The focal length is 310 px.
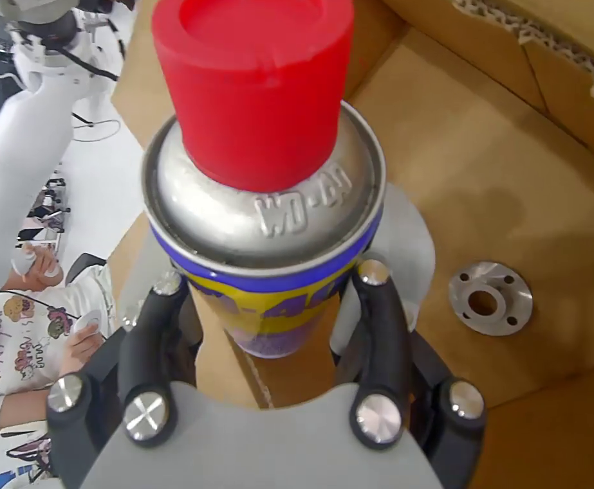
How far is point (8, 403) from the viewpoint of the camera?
0.709 meters

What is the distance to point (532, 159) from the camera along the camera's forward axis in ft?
0.720

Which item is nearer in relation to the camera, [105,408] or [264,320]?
[105,408]

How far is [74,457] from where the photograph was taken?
6.2cm

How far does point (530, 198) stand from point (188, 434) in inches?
10.29

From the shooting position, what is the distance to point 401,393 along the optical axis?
7.0cm

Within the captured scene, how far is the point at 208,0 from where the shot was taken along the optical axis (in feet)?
0.177

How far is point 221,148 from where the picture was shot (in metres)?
0.060

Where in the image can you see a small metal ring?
(490, 300)

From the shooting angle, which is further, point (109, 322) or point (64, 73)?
point (109, 322)

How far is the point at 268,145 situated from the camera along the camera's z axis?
5.8 centimetres

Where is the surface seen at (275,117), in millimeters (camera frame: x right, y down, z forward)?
(-4, -23, 52)

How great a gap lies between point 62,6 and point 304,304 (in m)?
0.365

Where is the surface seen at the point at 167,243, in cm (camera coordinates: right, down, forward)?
(-3.3, 0.0, 7.4)

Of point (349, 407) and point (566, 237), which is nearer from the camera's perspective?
point (349, 407)

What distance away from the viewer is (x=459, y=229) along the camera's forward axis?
0.261 meters

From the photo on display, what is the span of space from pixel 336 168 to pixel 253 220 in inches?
0.98
